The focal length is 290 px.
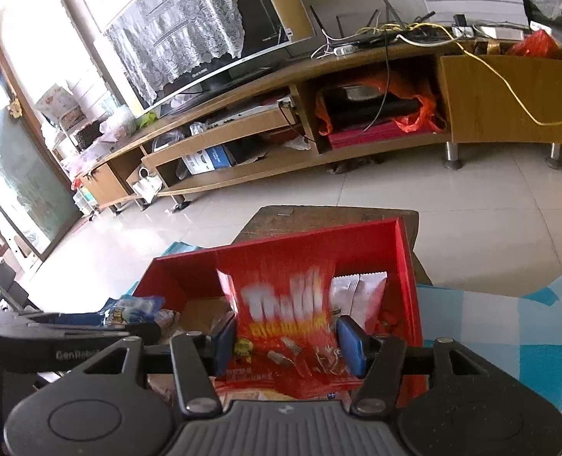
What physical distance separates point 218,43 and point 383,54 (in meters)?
0.595

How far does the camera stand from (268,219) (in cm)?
48.2

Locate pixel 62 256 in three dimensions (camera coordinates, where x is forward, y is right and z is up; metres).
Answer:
(1.811, -1.751, -0.185)

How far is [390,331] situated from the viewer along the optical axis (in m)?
0.219

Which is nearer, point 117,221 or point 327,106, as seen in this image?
point 327,106

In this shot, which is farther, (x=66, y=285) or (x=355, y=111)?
(x=66, y=285)

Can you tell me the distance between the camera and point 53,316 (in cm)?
18.0

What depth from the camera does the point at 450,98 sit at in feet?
1.860

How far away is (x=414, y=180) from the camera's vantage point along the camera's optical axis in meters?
0.794

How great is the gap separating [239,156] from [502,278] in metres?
0.934

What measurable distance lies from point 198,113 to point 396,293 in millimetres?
819

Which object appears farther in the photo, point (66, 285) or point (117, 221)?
point (117, 221)

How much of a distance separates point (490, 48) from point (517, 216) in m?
0.421

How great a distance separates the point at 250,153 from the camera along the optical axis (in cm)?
107.3

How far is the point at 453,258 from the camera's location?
21.89 inches

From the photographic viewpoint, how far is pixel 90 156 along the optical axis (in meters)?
1.282

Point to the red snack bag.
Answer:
(283, 321)

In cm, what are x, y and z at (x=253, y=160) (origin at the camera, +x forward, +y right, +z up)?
(102.1, -9.7, 24.3)
